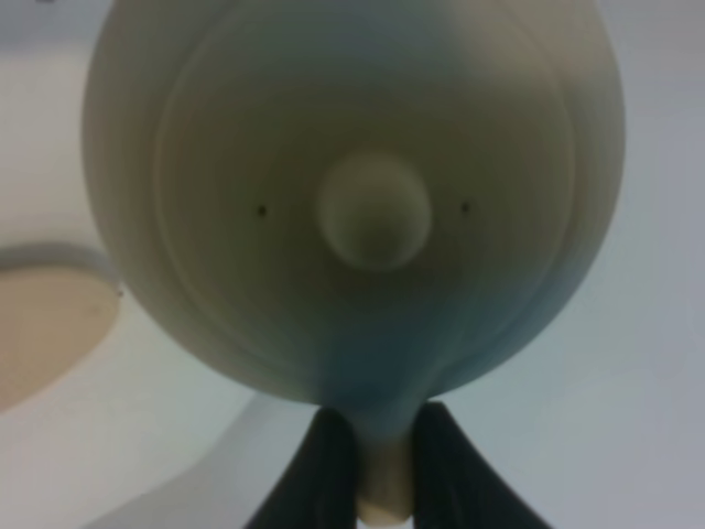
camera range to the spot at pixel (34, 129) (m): 0.183
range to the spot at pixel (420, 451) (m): 0.100
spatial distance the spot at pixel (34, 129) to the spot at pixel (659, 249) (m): 0.259
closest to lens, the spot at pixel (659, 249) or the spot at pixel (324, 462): spot at pixel (324, 462)
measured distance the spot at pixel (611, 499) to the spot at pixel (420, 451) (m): 0.344
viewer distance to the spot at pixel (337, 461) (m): 0.094
